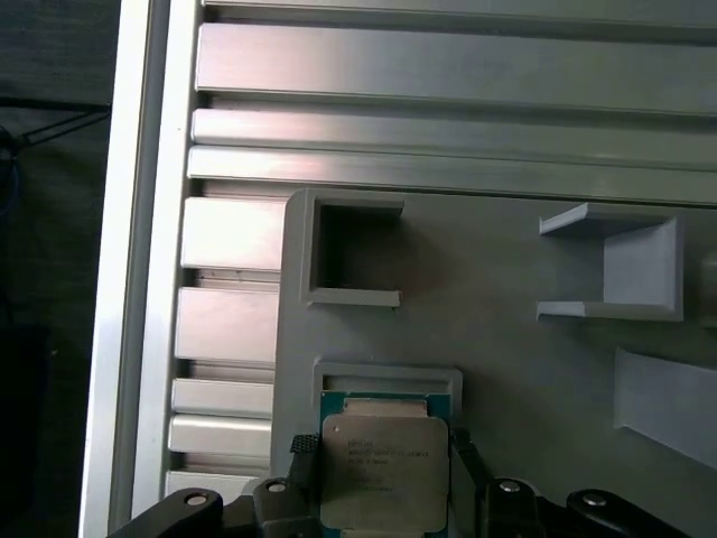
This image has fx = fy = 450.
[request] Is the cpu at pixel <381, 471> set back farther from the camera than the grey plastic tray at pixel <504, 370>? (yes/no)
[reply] No.
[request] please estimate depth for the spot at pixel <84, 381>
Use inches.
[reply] The distance between the lens and the spot at pixel <84, 381> is 40.8 in.
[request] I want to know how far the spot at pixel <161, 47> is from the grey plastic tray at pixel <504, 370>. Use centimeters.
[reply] The straight-line distance between the spot at pixel <161, 47> and the grey plastic tray at pixel <504, 370> is 20.9 cm.
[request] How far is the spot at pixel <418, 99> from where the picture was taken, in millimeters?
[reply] In camera coordinates, the spot at pixel <418, 99> has a depth of 196 mm.
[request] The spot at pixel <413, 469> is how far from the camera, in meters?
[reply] In this image, the depth of the spot at pixel <413, 469> is roughly 0.147 m.
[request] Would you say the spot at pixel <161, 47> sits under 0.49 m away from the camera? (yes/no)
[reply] Yes.
